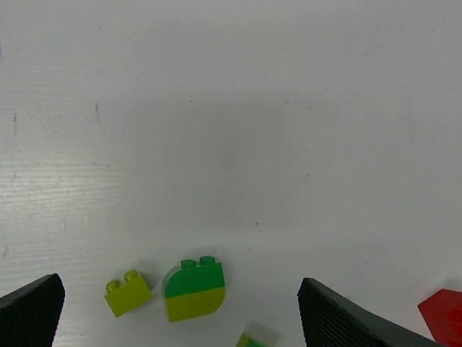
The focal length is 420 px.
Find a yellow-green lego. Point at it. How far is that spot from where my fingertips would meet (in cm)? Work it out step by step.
Where the fingertips would meet: at (178, 283), depth ≈ 14.9 cm
Yellow-green lego: at (125, 297), depth ≈ 31.2 cm
Ahead = object depth - fingertip depth = 31.2 - 14.9 = 16.3 cm
Right of the fingertips ≈ -4.7 cm
Down from the fingertips ≈ 3.0 cm
Distance = √(ahead² + right² + down²) = √(16.3² + (-4.7)² + 3.0²) = 17.2 cm
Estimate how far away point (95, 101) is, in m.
0.336
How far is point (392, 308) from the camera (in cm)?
38.2
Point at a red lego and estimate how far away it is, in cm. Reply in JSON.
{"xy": [454, 315], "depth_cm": 35.2}
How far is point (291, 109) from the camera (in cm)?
36.4
